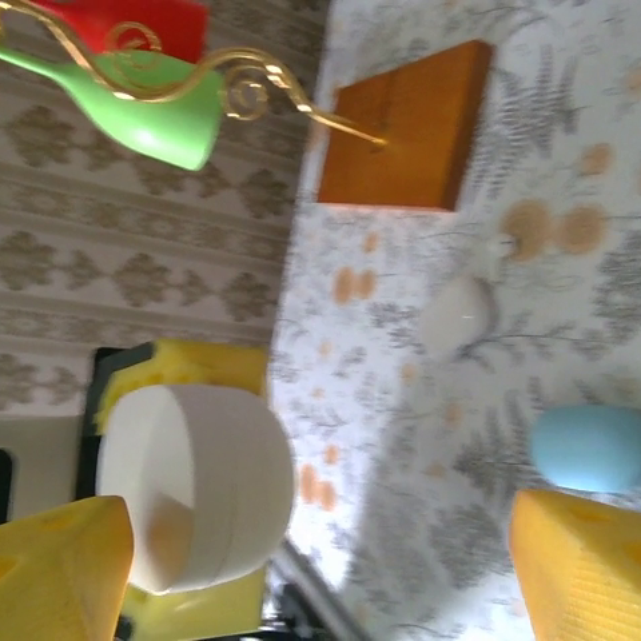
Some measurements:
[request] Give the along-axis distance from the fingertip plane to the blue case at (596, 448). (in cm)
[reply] 12.1 cm in the pointing direction.
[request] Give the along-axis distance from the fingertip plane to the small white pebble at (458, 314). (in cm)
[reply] 24.3 cm in the pointing direction.
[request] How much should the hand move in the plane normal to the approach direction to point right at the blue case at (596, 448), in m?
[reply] The alignment correction needed for the blue case at (596, 448) in gripper coordinates is 0.130 m right and 0.083 m down.
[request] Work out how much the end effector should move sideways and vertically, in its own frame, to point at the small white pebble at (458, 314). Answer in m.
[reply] Move the gripper 0.095 m right and 0.070 m down.
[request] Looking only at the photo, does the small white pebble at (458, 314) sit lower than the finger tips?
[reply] No.
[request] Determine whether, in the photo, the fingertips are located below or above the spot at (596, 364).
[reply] The fingertips appear below the spot at (596, 364) in the photo.
